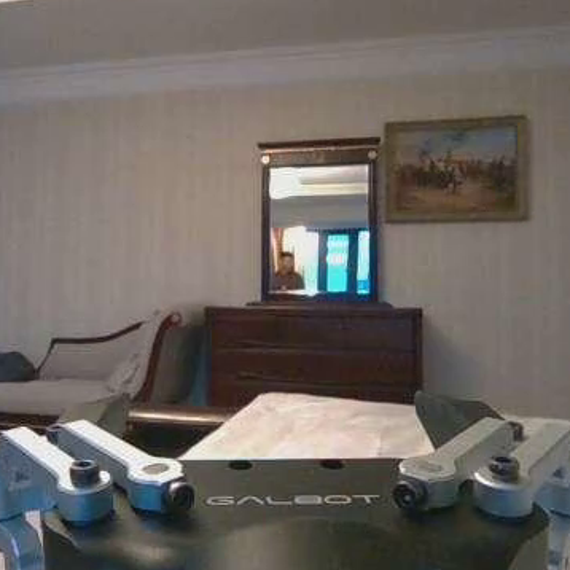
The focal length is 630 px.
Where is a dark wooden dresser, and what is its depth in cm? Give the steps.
Location: (359, 352)
Opposite edges: (209, 356), (421, 352)
Size in the image = sqrt((421 - 209)^2 + (356 - 352)^2) = 212 px
Actual size ≈ 109.8 cm
Depth = focal length * actual size / size in the image = 630 * 109.8 / 212 = 326.3 cm
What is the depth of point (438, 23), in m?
3.467
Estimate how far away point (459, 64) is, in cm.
364.4
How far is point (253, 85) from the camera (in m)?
3.910
